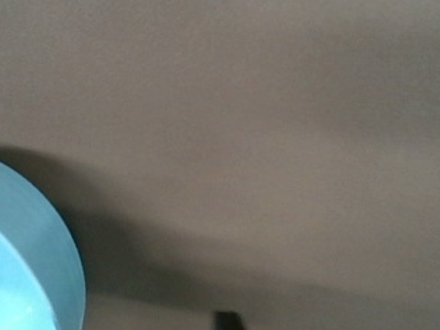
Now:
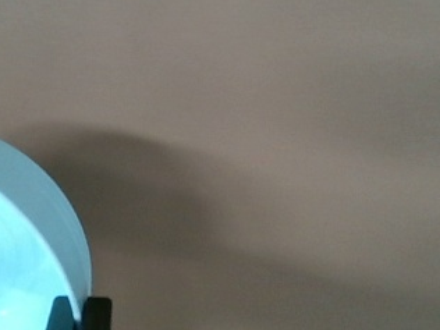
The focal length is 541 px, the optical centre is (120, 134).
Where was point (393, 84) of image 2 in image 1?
[112, 24]
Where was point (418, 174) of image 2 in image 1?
[155, 121]
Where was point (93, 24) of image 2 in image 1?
out of view
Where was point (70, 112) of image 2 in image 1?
out of view
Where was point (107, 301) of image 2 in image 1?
on the gripper
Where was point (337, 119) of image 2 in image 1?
[67, 69]
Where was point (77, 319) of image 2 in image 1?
on the gripper
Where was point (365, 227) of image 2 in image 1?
[116, 185]
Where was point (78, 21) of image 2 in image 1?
out of view
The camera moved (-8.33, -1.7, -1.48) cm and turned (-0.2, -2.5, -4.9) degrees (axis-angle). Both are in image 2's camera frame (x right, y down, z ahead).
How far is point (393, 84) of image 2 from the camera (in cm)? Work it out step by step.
Same point in image 1: (112, 24)
Lens distortion: small
Without the rotation = (112, 24) rotated by (0.2, 2.5, 4.9) degrees = (145, 23)
Parallax in x = 145 − 393 = -248 px
Pixels from centre = 145 − 120 = 25 px
Depth = (focal length × move right − pixels from centre × move ahead) / parallax = (541 × (-8.33) − 25 × (-1.48)) / (-248) = (-4506.53 − (-37)) / (-248) = -4469.53 / (-248) = 18.0 cm
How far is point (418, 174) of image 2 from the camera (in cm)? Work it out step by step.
Same point in image 1: (155, 121)
Lens distortion: small
Without the rotation = (155, 121) rotated by (0.2, 2.5, 4.9) degrees = (180, 123)
Parallax in x = 180 − 418 = -238 px
Pixels from centre = 180 − 120 = 60 px
Depth = (focal length × move right − pixels from centre × move ahead) / parallax = (541 × (-8.33) − 60 × (-1.48)) / (-238) = (-4506.53 − (-88.8)) / (-238) = -4417.73 / (-238) = 18.6 cm
